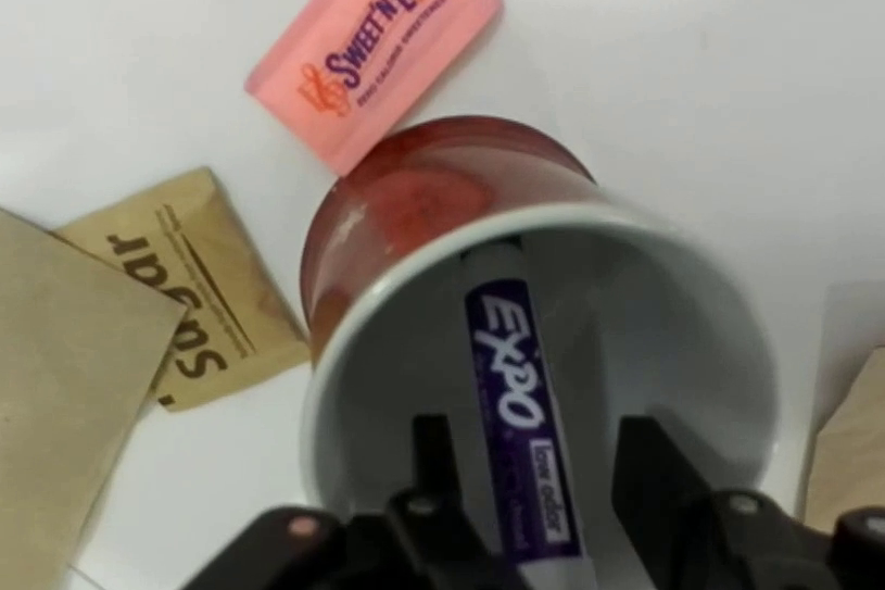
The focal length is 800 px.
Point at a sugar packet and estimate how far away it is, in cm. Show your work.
Position in the image: (197, 292)
Endpoints: (132, 195), (239, 391)
Span in the image = √((239 - 132)² + (391 - 195)²) = 223 px
True span ≈ 6.3 cm
Depth = focal length · true span / span in the image = 800 · 6.3 / 223 = 22.6 cm
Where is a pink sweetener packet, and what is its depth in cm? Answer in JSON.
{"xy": [370, 75], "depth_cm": 19.3}
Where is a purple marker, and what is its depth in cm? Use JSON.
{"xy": [521, 410], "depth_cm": 17.0}
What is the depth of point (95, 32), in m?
0.19
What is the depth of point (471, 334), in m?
0.18
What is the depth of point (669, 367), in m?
0.18
